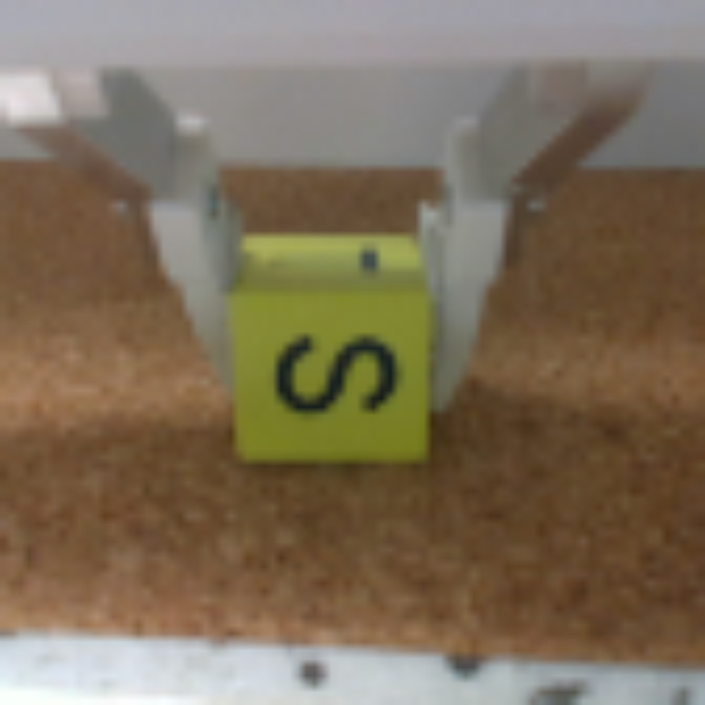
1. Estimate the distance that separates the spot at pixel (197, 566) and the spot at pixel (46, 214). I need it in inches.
About 9.1 inches.
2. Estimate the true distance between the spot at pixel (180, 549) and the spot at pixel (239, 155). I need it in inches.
Roughly 12.1 inches in a straight line.
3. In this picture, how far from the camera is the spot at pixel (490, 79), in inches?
Its depth is about 15.6 inches.
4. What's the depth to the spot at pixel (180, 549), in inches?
Estimated at 5.7 inches.
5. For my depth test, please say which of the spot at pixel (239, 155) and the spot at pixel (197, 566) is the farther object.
I'd go with the spot at pixel (239, 155).
